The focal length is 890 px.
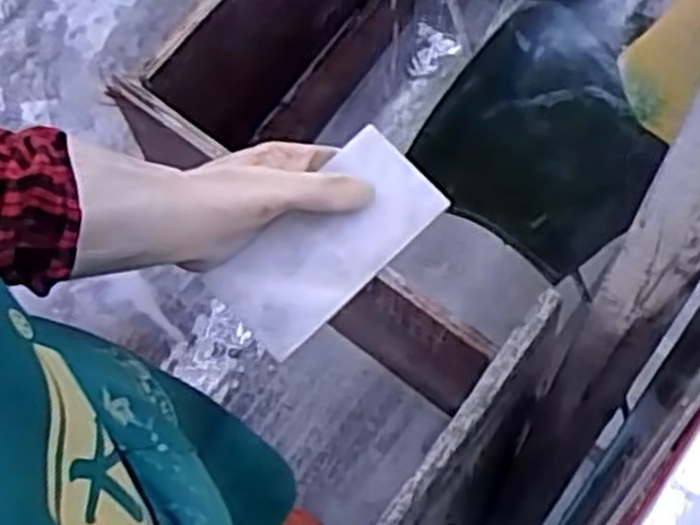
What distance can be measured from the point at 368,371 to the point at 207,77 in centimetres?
49.5

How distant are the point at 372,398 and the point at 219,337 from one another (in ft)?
0.832

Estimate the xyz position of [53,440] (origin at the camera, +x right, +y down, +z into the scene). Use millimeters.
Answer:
(-112, 68, 342)

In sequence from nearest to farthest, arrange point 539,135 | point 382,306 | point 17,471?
1. point 17,471
2. point 539,135
3. point 382,306

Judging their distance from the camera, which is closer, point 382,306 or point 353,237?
point 353,237

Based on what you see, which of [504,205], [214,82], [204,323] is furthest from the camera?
[204,323]

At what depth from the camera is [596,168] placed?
0.808 meters

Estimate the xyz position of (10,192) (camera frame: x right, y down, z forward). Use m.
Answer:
(-0.176, -0.036, 0.471)

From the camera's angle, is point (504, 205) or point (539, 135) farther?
point (504, 205)

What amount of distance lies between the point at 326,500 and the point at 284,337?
77.6 centimetres

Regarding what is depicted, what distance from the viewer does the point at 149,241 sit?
511 millimetres

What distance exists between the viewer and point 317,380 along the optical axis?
4.416ft

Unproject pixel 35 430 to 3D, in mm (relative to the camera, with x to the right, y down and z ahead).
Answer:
(-114, 61, 327)

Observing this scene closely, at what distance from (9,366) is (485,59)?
564mm

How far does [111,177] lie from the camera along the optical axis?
1.630 ft

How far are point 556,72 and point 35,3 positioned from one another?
114.5 centimetres

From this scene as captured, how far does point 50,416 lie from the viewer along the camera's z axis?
0.341 metres

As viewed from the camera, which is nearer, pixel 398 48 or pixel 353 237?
pixel 353 237

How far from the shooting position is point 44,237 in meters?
0.496

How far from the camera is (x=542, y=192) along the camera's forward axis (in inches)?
34.76

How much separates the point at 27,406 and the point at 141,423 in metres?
0.178

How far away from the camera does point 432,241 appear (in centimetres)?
142.8

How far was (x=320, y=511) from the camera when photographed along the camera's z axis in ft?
4.184
